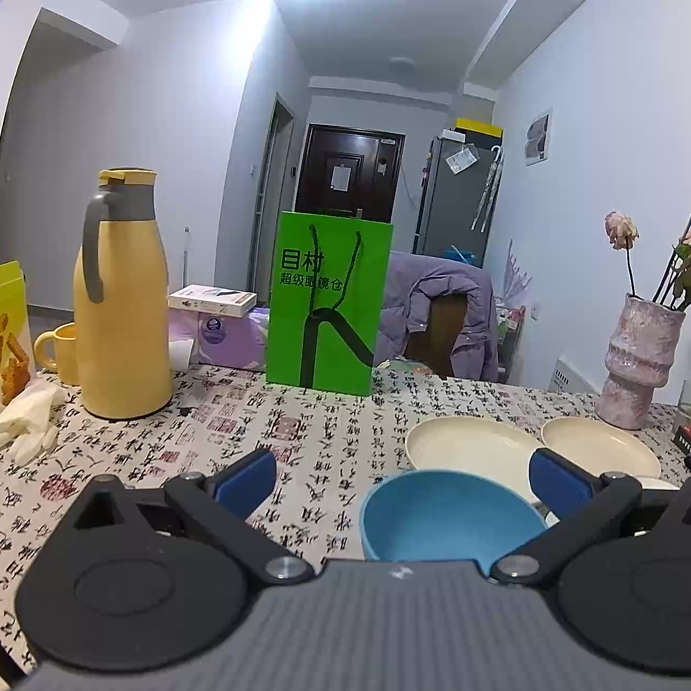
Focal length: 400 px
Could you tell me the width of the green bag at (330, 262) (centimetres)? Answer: 17.3
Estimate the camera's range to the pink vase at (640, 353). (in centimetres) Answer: 62.2
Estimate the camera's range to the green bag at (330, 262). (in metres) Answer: 0.577
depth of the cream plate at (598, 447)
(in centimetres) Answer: 58.1
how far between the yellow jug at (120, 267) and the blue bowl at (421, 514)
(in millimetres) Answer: 427
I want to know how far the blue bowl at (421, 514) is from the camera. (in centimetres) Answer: 33.6
